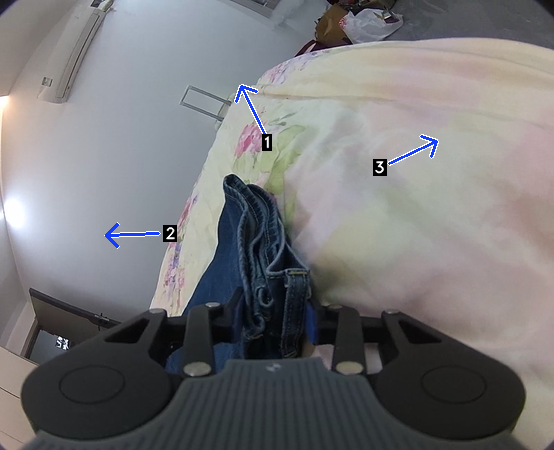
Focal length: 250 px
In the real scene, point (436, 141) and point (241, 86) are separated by 6.9 ft, point to point.
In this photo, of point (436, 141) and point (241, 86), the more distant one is point (241, 86).
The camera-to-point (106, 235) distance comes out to 7.2 ft.
